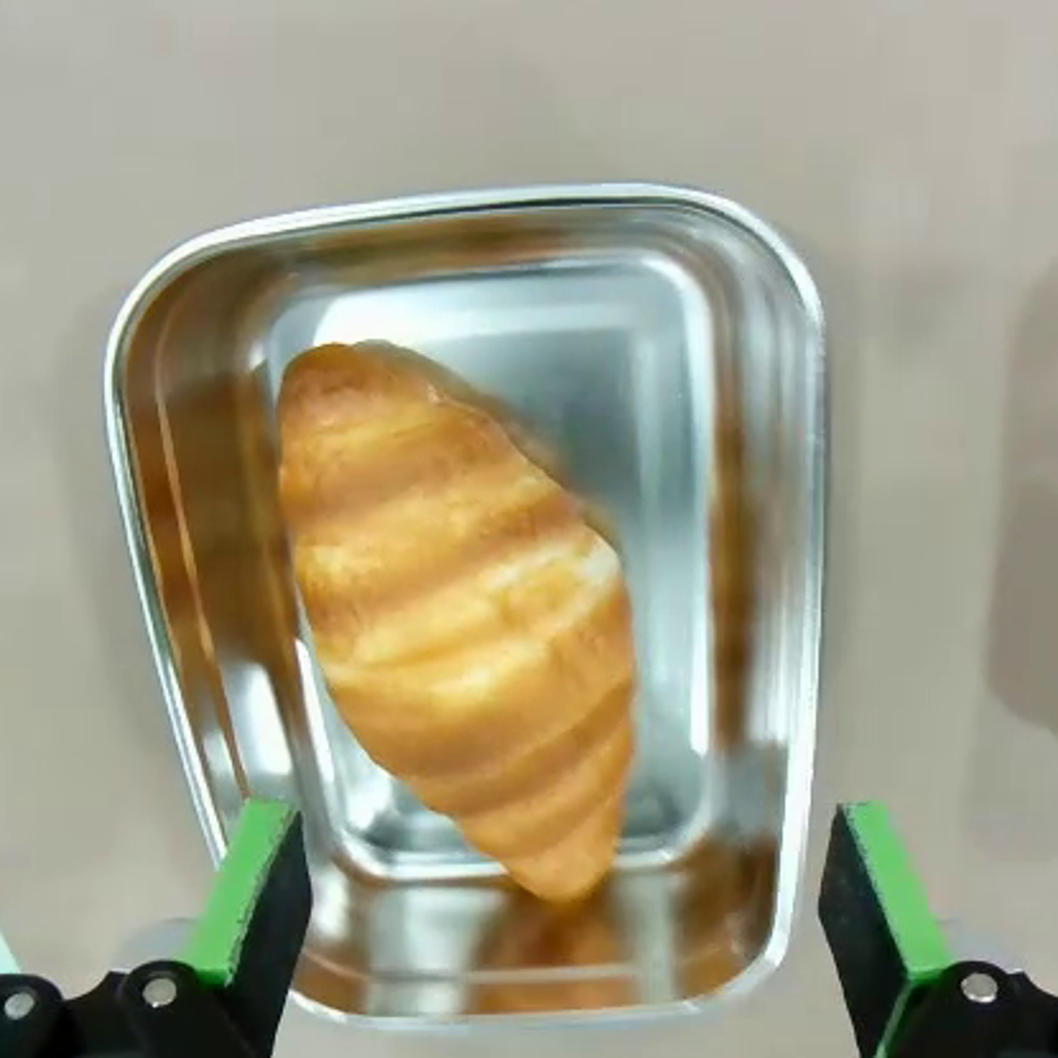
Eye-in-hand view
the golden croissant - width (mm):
65
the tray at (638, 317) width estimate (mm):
127
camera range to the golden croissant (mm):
178
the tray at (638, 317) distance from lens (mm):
196
